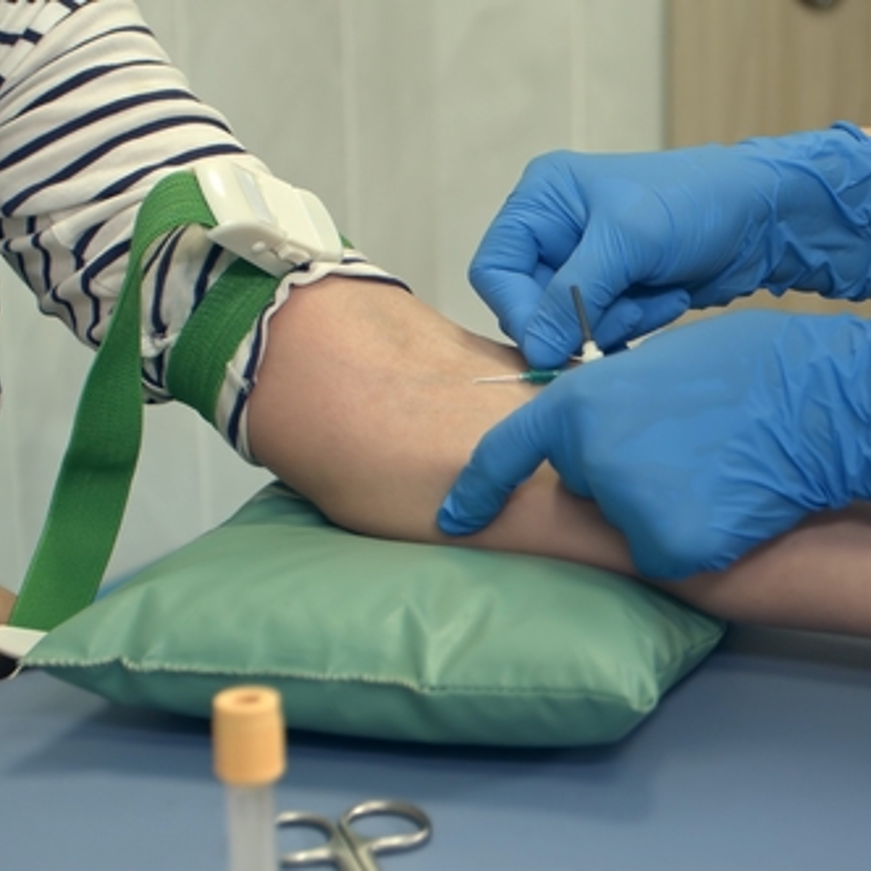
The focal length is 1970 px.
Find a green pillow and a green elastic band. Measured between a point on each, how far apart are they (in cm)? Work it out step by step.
Green pillow: at (381, 633), depth: about 69.8 cm
Green elastic band: at (121, 413), depth: about 79.8 cm
Difference in the image plane: about 14.3 cm
Depth difference = 79.8 - 69.8 = 10.0 cm
Distance = sqrt(difference in the image plane^2 + depth difference^2) = sqrt(14.3^2 + 10.0^2) = 17.4 cm
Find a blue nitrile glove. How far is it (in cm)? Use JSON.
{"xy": [720, 434], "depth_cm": 75.4}
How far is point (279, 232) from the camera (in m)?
0.807
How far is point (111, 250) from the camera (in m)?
0.831
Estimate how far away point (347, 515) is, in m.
0.823
